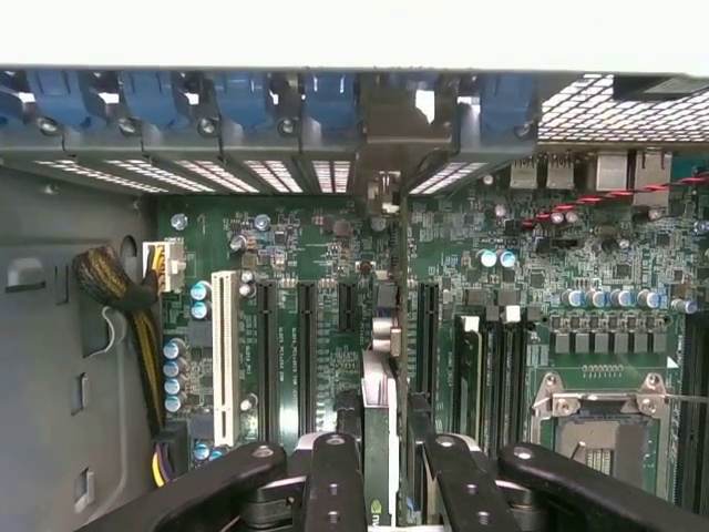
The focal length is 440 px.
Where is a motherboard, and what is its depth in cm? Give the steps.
Position in the image: (521, 305)
Edge pixels: (163, 369), (685, 322)
Apparent size = √((685 - 163)² + (369 - 322)²) = 524 px
Actual size ≈ 27.3 cm
Depth = focal length · actual size / apparent size = 440 · 27.3 / 524 = 22.9 cm
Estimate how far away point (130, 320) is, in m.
0.199
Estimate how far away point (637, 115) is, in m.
0.148
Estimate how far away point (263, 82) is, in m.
0.097
